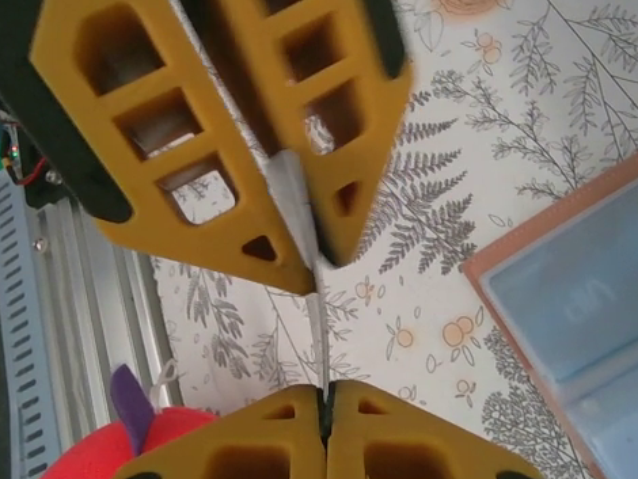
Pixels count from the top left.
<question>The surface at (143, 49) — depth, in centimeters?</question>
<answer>8.3 centimeters</answer>
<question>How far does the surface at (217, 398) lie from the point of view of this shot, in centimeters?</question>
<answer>30.9 centimeters</answer>
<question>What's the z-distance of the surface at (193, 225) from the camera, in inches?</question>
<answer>3.4 inches</answer>
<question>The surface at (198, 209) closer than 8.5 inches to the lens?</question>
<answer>no</answer>
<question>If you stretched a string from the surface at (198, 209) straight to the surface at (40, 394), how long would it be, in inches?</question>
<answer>6.6 inches</answer>
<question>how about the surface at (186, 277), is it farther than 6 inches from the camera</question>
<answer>yes</answer>
